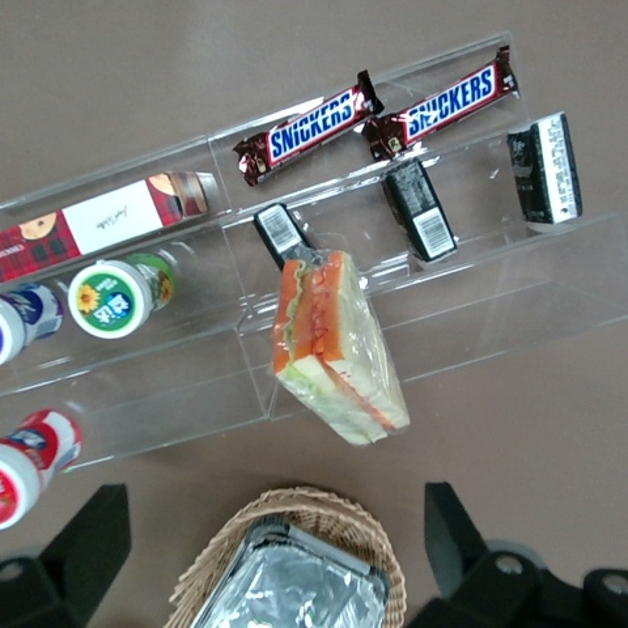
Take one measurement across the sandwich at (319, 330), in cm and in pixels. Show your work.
Physical size ≈ 14.5 cm
Edges: (292, 259), (362, 444)
Size in the image = sqrt((362 - 292)^2 + (444 - 259)^2) = 198 px
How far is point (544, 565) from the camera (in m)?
0.578
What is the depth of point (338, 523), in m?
0.562
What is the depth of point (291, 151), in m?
0.449
